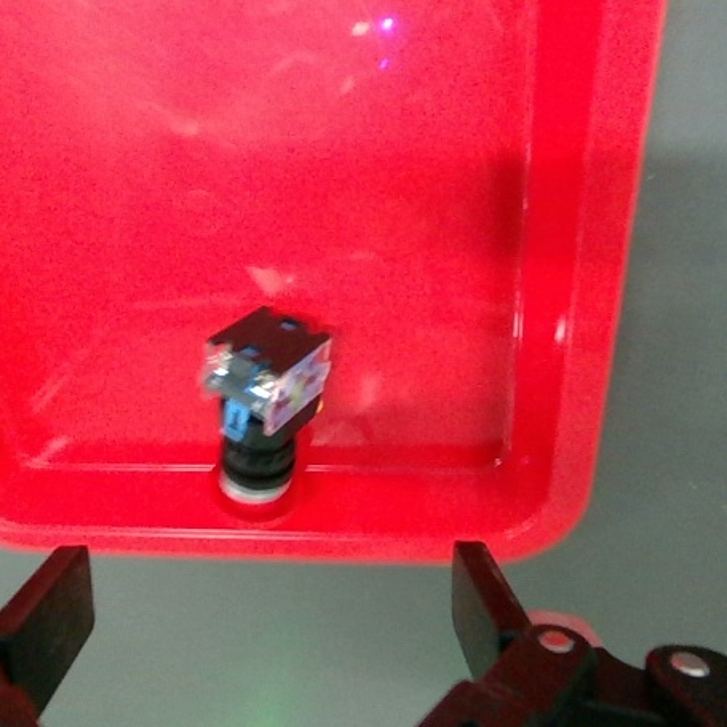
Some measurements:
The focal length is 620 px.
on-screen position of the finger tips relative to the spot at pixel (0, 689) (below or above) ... above
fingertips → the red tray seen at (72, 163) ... 15 centimeters
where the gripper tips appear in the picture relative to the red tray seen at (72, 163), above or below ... below
